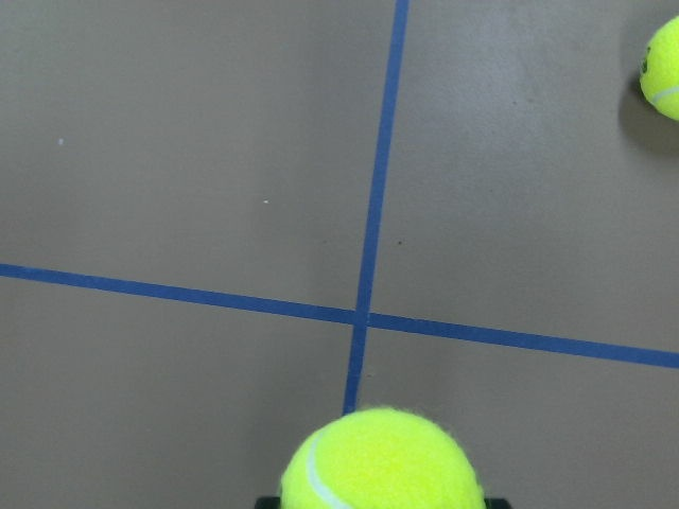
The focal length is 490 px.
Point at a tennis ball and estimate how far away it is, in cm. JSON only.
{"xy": [659, 80], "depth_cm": 31.9}
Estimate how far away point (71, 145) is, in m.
0.422
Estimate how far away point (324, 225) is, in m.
0.377
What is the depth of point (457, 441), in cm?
34.0
